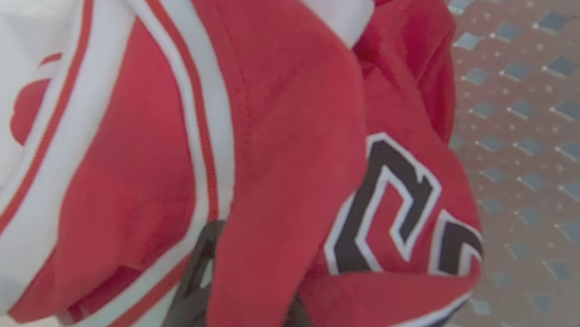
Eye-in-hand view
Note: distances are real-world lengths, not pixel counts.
the spot at (32,12) → the spot at (531,259) length = 20.6 cm
the spot at (1,6) → the spot at (39,28) length = 1.6 cm
the spot at (488,318) → the spot at (520,303) length = 1.1 cm
